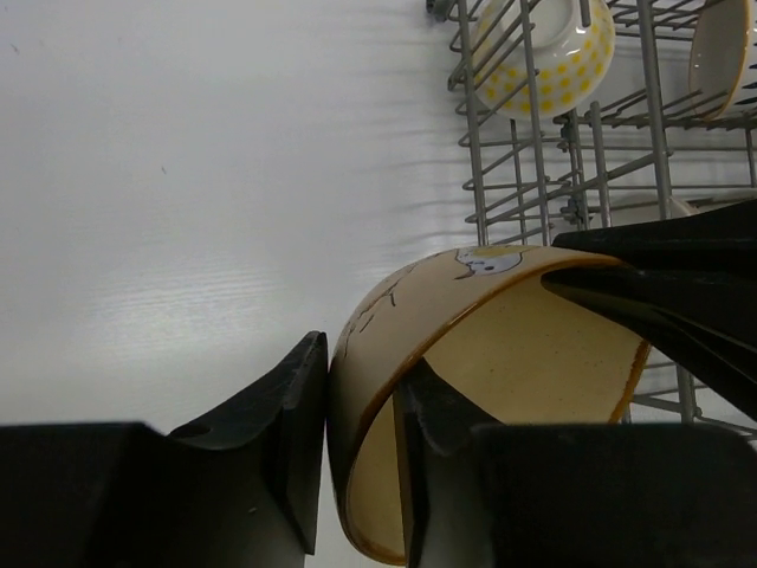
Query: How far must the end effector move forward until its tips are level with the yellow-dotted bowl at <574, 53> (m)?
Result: 0.280 m
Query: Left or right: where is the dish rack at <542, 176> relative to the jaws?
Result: right
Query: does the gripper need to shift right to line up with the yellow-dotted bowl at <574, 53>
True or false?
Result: true
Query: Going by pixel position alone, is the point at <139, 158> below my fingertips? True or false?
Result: false
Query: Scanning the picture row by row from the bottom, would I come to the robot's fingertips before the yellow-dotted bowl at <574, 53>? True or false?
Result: true
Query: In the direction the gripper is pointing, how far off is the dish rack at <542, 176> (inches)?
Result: 6.0 in
